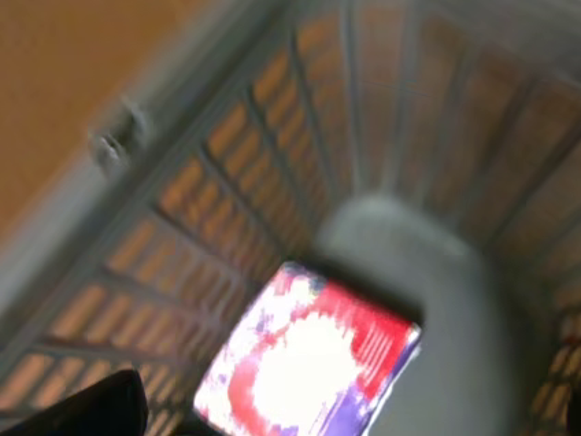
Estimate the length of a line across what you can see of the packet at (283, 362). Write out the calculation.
True size ≈ 12.3 cm
Opposite edges: (232, 333), (376, 415)
Apparent size = √((376 - 232)² + (415 - 333)²) = 166 px
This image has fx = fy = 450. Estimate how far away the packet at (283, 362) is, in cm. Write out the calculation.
Distance = focal length · true size / apparent size = 450 · 12.3 / 166 = 33.3 cm
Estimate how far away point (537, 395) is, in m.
0.357
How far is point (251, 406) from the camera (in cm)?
32.3
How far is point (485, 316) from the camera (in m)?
0.389
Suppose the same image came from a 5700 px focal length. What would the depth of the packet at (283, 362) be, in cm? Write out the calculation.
Distance = focal length · true size / apparent size = 5700 · 12.3 / 166 = 422.3 cm
